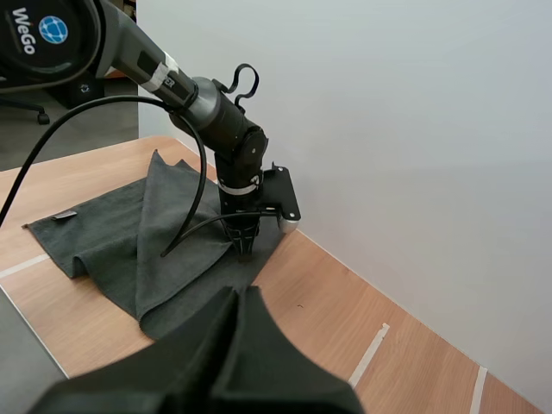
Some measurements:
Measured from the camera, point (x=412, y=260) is 22.0in away.
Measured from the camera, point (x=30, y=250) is 19.1in away.
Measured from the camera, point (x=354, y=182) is 22.3in away.
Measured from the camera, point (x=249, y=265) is 22.6in away.
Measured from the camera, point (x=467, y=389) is 20.4in away.
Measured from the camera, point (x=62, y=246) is 19.7in away.
